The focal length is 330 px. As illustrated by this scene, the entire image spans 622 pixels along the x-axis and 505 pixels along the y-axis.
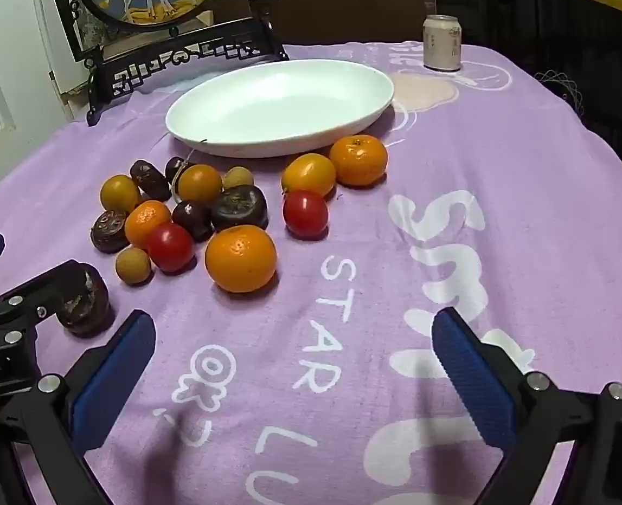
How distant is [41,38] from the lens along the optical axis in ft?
2.816

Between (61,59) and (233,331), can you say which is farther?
(61,59)

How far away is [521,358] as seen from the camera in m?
0.139

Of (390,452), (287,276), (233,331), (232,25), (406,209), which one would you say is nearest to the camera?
(390,452)

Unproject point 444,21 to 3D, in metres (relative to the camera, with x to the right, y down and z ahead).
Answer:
(0.215, -0.351, 0.397)

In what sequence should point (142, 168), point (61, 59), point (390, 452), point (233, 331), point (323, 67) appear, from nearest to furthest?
point (390, 452), point (233, 331), point (142, 168), point (323, 67), point (61, 59)

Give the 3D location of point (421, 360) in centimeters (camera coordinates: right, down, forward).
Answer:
(5.4, 5.4, 15.3)

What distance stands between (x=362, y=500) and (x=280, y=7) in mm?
1368

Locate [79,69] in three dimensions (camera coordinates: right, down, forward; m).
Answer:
(-1.101, -0.842, 1.126)

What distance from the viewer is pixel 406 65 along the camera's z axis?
18.98 inches

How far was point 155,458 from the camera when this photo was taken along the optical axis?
125 mm

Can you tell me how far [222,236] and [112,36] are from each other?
173.3cm

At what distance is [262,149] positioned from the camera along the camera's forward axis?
0.262 meters

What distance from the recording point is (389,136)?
30.7 centimetres

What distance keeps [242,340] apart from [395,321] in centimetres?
8.1

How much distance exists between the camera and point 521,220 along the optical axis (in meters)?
0.203

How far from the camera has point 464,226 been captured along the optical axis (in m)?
0.206

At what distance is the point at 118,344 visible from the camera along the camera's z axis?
8.3cm

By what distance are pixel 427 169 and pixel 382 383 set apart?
18.2 cm

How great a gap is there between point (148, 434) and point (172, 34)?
2.038ft

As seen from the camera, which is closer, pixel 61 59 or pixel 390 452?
pixel 390 452

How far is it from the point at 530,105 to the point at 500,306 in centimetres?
31.9
